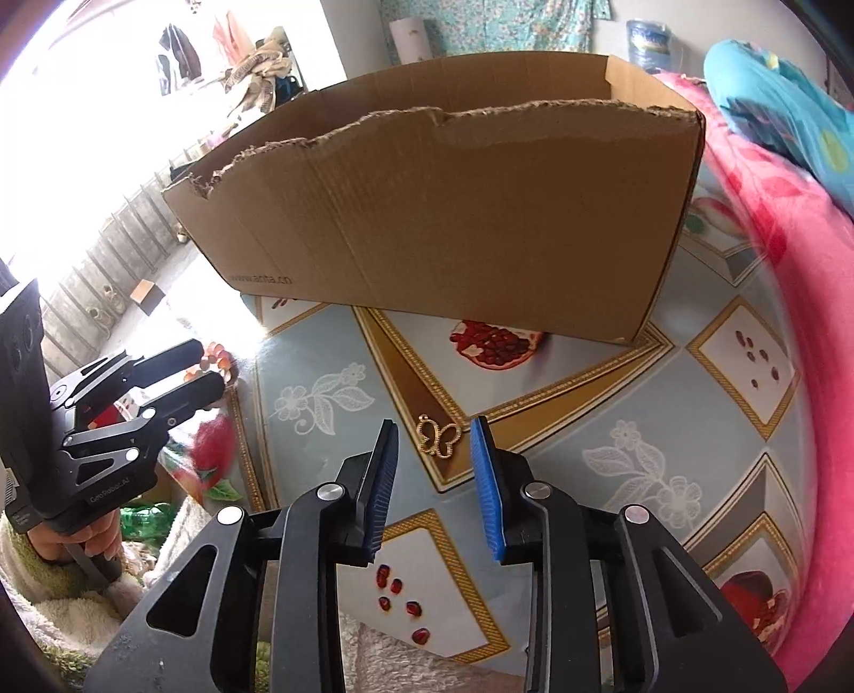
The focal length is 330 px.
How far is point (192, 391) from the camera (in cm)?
13.6
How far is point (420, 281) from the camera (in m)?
0.154
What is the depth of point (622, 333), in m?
0.134
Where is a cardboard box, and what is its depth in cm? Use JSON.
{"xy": [499, 188], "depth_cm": 9.7}
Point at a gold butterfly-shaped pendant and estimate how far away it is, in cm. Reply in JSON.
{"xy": [428, 443], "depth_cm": 13.6}
